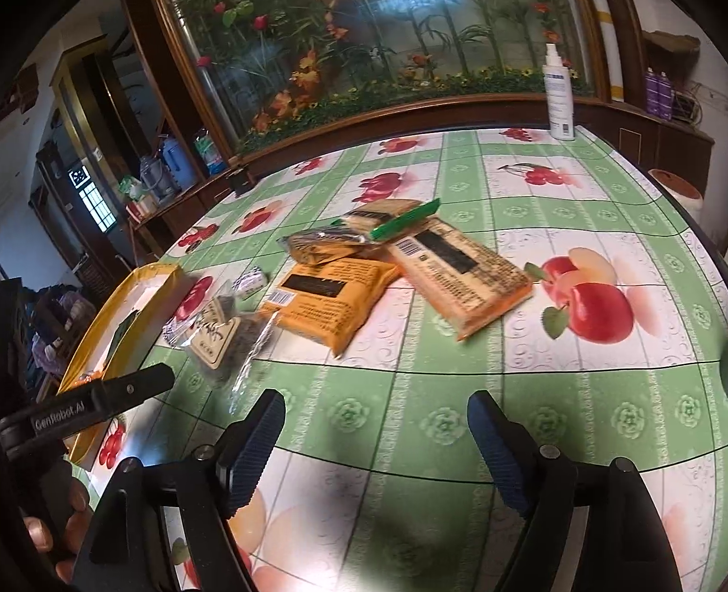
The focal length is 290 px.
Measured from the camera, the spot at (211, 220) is 53.7 cm away.
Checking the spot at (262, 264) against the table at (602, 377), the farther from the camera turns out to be the spot at (262, 264).
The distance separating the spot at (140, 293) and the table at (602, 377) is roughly 59.5 cm.
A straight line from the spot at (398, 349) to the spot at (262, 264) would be 20.1 cm long.
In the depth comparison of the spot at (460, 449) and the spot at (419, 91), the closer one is the spot at (460, 449).
